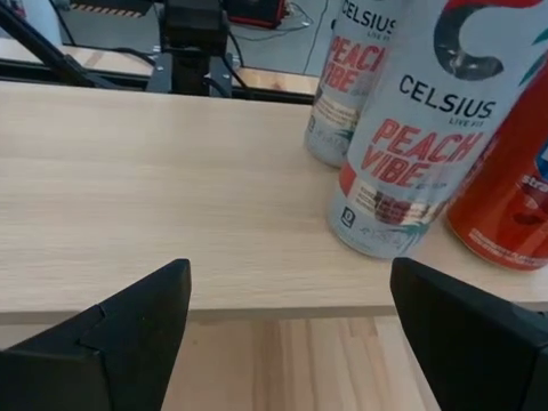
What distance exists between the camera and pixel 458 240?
0.229m

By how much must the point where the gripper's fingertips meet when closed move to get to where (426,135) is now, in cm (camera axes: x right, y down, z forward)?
(5.4, -4.7, 3.9)

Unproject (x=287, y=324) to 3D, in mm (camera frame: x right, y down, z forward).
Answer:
(11, 105, 326)

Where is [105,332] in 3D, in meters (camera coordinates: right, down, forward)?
(-0.029, 0.022, 0.062)

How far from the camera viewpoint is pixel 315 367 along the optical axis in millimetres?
304

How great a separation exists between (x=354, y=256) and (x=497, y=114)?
9.9cm

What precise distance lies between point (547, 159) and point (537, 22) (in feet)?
0.255

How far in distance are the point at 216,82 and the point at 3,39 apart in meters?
0.388

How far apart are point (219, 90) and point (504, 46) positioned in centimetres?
46.3

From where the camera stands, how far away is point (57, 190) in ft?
0.656

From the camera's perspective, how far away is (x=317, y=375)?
300 mm

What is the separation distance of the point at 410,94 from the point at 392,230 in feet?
0.233

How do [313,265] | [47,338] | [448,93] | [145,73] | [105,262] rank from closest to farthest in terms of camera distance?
[47,338] < [448,93] < [105,262] < [313,265] < [145,73]

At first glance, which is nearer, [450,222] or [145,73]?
[450,222]

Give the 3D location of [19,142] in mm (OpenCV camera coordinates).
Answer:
(-158, -39, 222)

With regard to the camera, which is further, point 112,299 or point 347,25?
point 347,25

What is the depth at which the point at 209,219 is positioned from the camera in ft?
0.677

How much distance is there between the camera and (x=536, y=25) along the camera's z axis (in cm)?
11.9

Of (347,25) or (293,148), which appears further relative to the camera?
(293,148)

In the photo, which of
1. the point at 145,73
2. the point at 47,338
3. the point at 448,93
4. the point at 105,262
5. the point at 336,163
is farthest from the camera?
the point at 145,73

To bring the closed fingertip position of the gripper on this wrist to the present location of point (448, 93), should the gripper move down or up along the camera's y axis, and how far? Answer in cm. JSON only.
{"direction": "up", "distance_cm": 6.0}

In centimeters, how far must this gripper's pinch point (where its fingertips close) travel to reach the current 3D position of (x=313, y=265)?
9.0

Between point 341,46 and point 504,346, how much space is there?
0.187m

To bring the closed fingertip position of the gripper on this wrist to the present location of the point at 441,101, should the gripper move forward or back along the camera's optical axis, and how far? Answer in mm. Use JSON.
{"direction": "forward", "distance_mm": 28}

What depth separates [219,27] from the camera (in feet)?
1.519

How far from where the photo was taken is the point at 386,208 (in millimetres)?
180

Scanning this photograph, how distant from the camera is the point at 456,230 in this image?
223 millimetres
